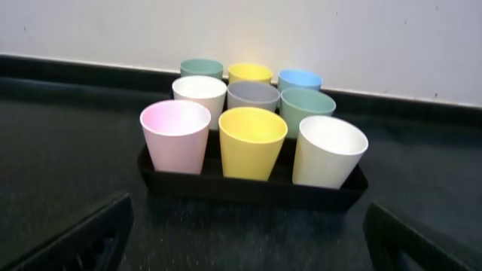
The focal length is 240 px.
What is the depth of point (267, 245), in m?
0.244
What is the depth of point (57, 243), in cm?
6.8
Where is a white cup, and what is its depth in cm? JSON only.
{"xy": [318, 160], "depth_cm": 25.2}
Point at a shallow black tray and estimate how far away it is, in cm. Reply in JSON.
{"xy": [275, 193], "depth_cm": 26.9}
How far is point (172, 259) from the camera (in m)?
0.223
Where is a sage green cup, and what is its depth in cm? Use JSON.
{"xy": [305, 98], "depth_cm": 36.2}
